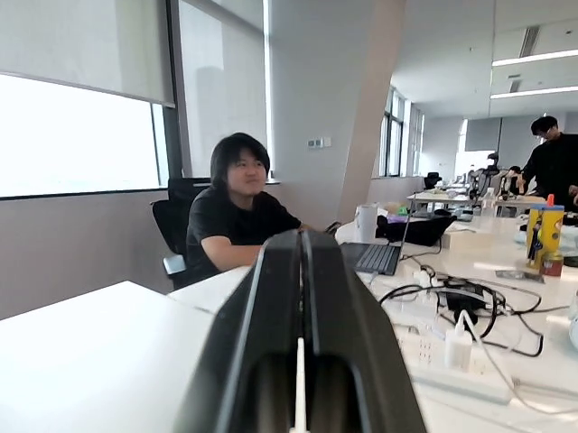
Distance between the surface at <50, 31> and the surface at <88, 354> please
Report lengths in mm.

It's about 1746 millimeters.

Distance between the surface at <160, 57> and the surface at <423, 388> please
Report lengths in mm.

It's about 2292 millimeters.

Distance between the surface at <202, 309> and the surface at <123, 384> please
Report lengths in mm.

It's about 237 millimeters.

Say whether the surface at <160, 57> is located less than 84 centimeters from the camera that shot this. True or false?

False

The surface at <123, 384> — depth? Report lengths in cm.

The surface at <123, 384> sits about 40.4 centimeters away.

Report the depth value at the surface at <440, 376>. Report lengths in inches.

Its depth is about 15.3 inches.

